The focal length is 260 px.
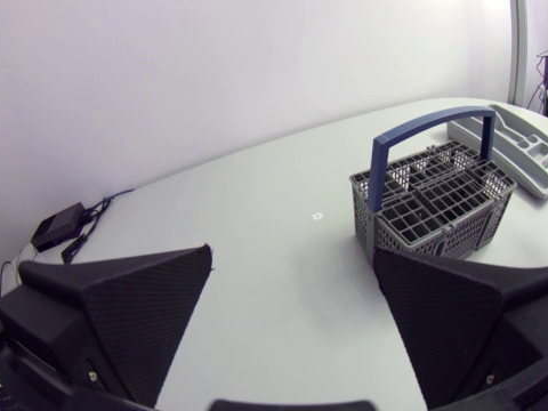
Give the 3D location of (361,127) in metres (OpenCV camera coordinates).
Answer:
(0.256, -0.229, 0.705)

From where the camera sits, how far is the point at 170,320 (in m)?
0.07

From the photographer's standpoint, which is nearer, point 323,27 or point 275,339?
point 275,339

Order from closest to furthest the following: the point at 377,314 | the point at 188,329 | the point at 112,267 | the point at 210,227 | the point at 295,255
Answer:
1. the point at 112,267
2. the point at 377,314
3. the point at 188,329
4. the point at 295,255
5. the point at 210,227

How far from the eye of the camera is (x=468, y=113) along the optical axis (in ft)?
0.73

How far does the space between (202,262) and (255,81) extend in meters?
0.67

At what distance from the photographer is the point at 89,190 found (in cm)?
71.0

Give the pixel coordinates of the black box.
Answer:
[57,226]

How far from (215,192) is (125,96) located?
14.92 inches

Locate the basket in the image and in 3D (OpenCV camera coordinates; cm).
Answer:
(433, 206), at (18.9, 0.4, 26.7)

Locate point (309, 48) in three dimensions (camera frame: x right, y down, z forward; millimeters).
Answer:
(97, -444, 632)

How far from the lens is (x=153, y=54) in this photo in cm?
54.1

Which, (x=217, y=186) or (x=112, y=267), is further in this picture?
(x=217, y=186)

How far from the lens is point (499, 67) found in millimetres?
775

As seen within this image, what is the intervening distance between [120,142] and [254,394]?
71.7 cm

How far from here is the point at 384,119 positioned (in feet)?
2.36

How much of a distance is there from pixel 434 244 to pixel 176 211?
1.795ft

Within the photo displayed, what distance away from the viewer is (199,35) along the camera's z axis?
54.6cm

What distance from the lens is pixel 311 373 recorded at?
26.9 centimetres
